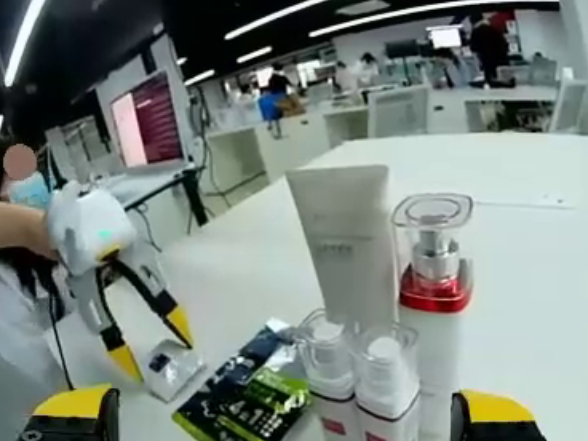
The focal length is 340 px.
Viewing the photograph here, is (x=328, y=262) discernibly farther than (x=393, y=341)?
Yes

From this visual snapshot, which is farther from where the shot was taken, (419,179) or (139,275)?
(419,179)

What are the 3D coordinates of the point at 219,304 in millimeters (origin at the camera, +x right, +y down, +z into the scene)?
(-98, 111, 430)

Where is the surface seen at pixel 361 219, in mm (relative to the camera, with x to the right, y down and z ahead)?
(35, -1, 173)

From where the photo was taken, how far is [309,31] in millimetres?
4879

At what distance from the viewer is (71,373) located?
342mm

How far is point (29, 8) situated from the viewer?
177.8 centimetres

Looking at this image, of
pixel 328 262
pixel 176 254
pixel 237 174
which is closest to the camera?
pixel 328 262

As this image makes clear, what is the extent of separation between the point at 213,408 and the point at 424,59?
17.344ft

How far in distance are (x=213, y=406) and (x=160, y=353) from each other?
0.113 m

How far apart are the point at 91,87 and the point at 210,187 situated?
306.0 centimetres

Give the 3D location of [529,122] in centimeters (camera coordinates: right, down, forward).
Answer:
(228.3, -97.0, 258.0)

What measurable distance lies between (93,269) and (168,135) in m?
0.543

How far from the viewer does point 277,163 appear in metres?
3.108

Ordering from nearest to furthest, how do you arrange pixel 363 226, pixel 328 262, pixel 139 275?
pixel 363 226
pixel 328 262
pixel 139 275

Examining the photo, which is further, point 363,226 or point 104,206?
point 104,206

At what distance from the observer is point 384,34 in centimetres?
470.2

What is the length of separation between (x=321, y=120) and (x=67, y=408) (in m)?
2.749

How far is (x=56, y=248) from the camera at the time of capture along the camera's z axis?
251 mm

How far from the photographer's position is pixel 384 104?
1.788 meters

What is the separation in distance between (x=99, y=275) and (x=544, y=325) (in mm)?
443

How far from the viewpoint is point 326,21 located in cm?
480.7

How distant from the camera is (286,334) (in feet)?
1.115
